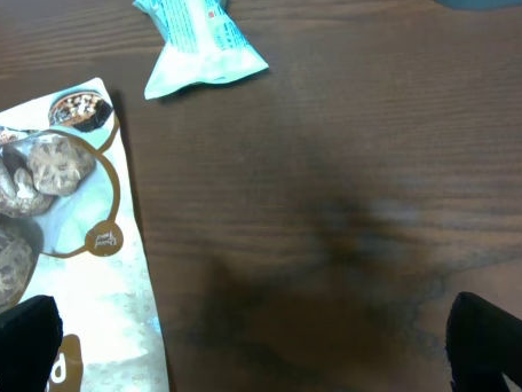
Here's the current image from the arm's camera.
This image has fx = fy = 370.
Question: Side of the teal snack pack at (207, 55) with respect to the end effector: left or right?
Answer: left

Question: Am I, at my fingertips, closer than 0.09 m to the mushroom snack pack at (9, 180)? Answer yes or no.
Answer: No.

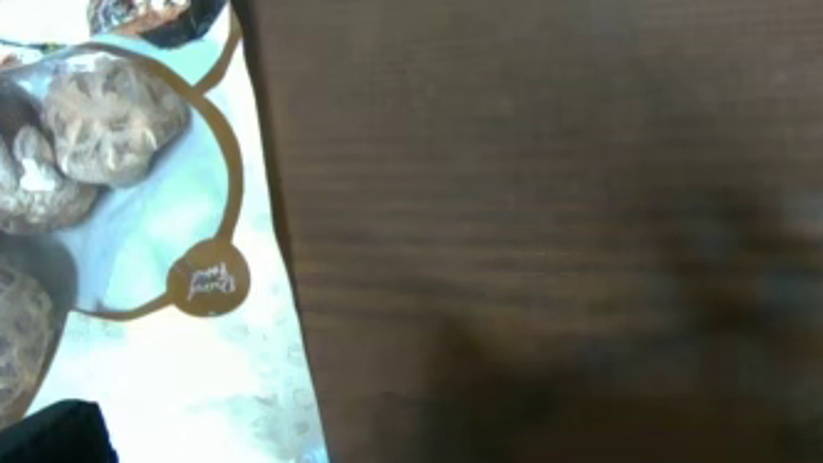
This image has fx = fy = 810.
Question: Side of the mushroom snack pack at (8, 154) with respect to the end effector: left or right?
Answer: left

